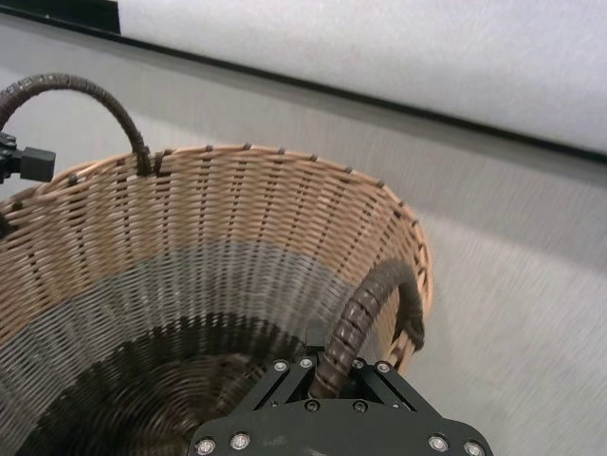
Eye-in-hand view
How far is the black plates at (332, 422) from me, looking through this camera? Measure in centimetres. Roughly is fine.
Around 11 cm
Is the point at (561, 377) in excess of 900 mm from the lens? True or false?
False
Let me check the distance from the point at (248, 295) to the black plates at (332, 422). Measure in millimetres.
Around 390 mm
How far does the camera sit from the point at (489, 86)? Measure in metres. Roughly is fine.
Around 0.39 m
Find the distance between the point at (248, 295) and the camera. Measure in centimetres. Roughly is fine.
Around 49 cm
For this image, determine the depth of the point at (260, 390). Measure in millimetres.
Around 128 mm
